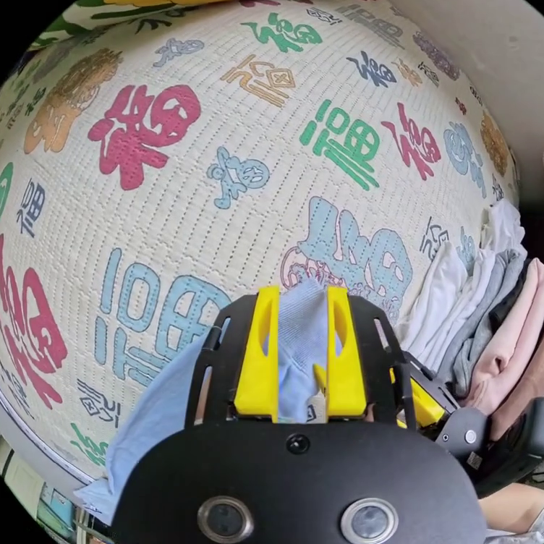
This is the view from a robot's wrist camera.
pixel (x=357, y=182) compared to pixel (x=184, y=137), nearer: pixel (x=184, y=137)
how much farther pixel (x=413, y=180) is than pixel (x=249, y=444): 0.22 meters
camera-to-pixel (x=312, y=171) distance: 0.23 meters
direct distance pixel (x=184, y=137)–pixel (x=312, y=171): 0.16 meters
d(pixel (x=313, y=210), pixel (x=239, y=221)): 0.09 meters
pixel (x=313, y=210) range from camera: 0.24 meters
pixel (x=239, y=221) observed depth: 0.22 meters
distance from pixel (x=413, y=180) to pixel (x=249, y=444): 0.39 meters
